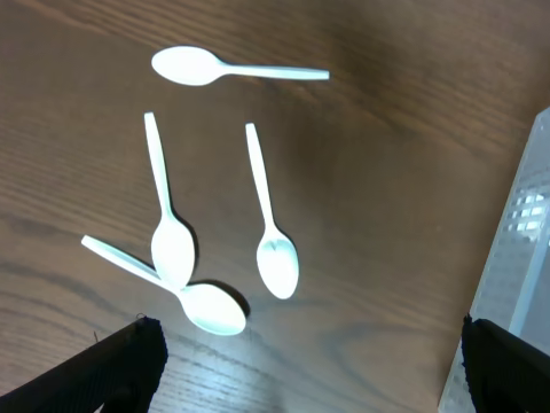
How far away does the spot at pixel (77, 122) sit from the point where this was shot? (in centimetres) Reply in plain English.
Measured from the camera, the spot at pixel (77, 122) is 36.9 centimeters away.

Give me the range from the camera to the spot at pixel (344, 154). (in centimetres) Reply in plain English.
The spot at pixel (344, 154) sits 36.4 centimeters from the camera.

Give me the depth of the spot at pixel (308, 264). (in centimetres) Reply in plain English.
Seen from the camera, the spot at pixel (308, 264) lies at a depth of 35.3 centimeters.

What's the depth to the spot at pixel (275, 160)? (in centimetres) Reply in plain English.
The spot at pixel (275, 160) sits 36.4 centimeters from the camera.

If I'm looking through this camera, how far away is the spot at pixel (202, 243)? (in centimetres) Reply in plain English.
Relative to the camera, the spot at pixel (202, 243) sits at a depth of 35.6 centimeters.

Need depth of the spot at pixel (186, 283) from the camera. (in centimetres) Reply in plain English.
The camera depth at the spot at pixel (186, 283) is 34.8 centimeters.

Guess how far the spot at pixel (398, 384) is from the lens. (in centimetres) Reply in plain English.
The distance from the camera to the spot at pixel (398, 384) is 34.1 centimeters.

